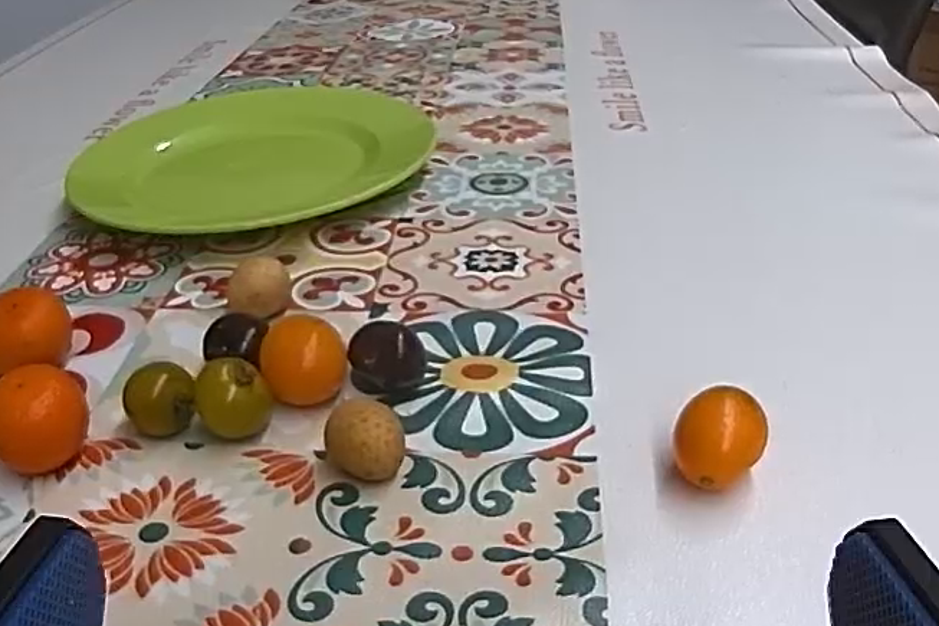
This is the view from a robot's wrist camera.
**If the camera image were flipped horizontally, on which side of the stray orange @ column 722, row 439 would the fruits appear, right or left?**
right

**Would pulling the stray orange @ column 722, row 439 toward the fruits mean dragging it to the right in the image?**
no

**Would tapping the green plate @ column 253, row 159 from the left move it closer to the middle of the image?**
yes

